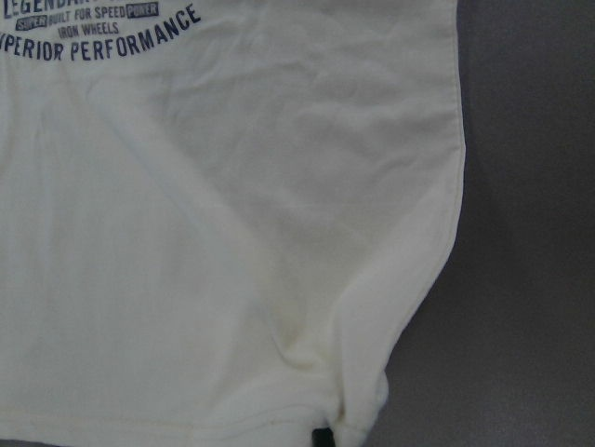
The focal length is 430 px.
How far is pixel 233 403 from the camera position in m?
0.225

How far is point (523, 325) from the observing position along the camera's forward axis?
204mm

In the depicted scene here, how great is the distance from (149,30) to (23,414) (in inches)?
9.14

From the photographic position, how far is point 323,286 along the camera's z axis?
0.717ft

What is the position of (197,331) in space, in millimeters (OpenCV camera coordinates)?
(-54, 59, 232)

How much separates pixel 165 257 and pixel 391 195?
125 millimetres

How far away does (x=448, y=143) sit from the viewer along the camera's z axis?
0.204 m

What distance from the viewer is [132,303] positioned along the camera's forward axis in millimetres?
239

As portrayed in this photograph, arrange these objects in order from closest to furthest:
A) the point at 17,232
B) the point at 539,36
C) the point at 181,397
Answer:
the point at 539,36
the point at 181,397
the point at 17,232

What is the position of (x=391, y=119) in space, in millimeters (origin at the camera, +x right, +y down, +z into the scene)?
(45, -50, 209)

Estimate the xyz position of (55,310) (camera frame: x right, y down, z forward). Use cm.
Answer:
(-14.2, 5.2, 25.1)

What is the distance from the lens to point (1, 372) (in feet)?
0.831

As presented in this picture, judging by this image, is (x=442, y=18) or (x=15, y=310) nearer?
(x=442, y=18)

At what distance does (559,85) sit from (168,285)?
0.710 ft

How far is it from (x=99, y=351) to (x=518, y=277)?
225 mm

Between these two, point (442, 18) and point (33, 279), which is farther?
point (33, 279)

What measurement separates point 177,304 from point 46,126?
129 millimetres

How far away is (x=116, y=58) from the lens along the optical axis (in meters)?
0.237

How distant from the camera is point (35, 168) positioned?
0.250 metres

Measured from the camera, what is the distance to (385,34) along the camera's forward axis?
0.676ft

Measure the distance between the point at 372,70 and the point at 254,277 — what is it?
11.9cm

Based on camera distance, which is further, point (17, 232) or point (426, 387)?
point (17, 232)

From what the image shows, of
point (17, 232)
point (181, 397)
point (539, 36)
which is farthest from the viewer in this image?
point (17, 232)
